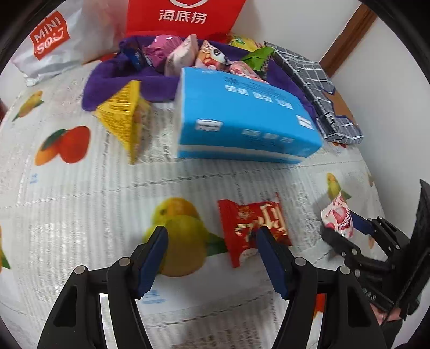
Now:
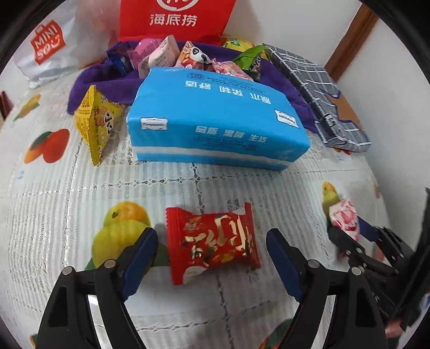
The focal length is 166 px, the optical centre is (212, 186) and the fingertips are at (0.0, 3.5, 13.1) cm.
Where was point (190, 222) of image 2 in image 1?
[241, 211]
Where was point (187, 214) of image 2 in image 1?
[236, 205]
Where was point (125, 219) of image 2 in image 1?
[175, 215]
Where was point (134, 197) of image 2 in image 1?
[181, 193]
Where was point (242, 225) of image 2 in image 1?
[280, 211]
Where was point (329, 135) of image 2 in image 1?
[329, 131]
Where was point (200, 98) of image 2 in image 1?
[240, 103]
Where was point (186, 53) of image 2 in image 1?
[206, 53]
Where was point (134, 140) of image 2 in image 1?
[182, 139]
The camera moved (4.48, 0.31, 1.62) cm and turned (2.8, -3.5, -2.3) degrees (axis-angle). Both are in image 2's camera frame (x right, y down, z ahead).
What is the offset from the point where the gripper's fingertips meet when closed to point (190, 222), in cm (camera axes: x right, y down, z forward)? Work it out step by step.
Same point in image 1: (241, 211)
Lens distortion: small
With the camera's turn undone = (241, 211) rotated by (-2.8, 3.5, 2.3) degrees = (251, 221)
Parallax in x = 251 − 190 = 61 px
Pixels from centre = 251 − 212 = 39 px
Depth = (focal length × move right − pixels from centre × move ahead) ÷ parallax = (166 × 4.48 − 39 × 1.62) ÷ 61 = (743.68 − 63.18) ÷ 61 = 680.5 ÷ 61 = 11.2 cm
Right of the camera = (x − centre x) × depth ÷ focal length = (190 − 212) × 11.2 ÷ 166 = -1.5 cm
Down from the camera = (y − centre y) × depth ÷ focal length = (222 − 186) × 11.2 ÷ 166 = 2.4 cm
Offset = (right, down, depth) − fingertips = (-1.5, 2.4, 11.2) − (0.0, 3.5, 13.1) = (-1.5, -1.1, -1.9) cm
Between the fingers? maybe
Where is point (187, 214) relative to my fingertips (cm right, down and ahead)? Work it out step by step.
Same point in image 1: (236, 205)
Lens distortion: small
With the camera's turn undone = (236, 205) rotated by (-2.8, 3.5, 2.3) degrees = (246, 215)
Parallax in x = 246 − 187 = 59 px
Pixels from centre = 246 − 212 = 34 px
Depth = (focal length × move right − pixels from centre × move ahead) ÷ parallax = (166 × 4.48 − 34 × 1.62) ÷ 59 = (743.68 − 55.08) ÷ 59 = 688.6 ÷ 59 = 11.7 cm
Right of the camera = (x − centre x) × depth ÷ focal length = (187 − 212) × 11.7 ÷ 166 = -1.8 cm
Down from the camera = (y − centre y) × depth ÷ focal length = (214 − 186) × 11.7 ÷ 166 = 2.0 cm
Offset = (right, down, depth) − fingertips = (-1.8, 2.0, 11.7) − (0.0, 3.5, 13.1) = (-1.8, -1.5, -1.4) cm
Between the fingers? maybe
